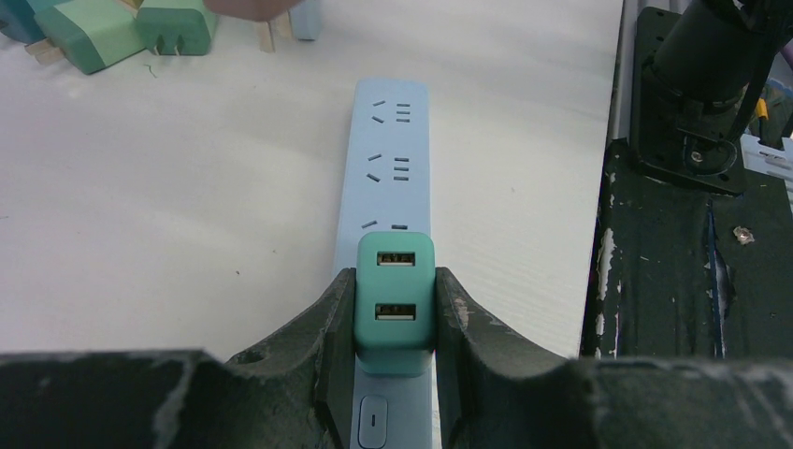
Suppose you list the objects from nearest to farthest relative to the camera. Is the teal plug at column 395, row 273 listed later than the light-blue power strip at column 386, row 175? -> no
Moving at the same steady speed straight from the camera, which could the gripper reach first, the teal plug or the light-blue power strip? -> the teal plug
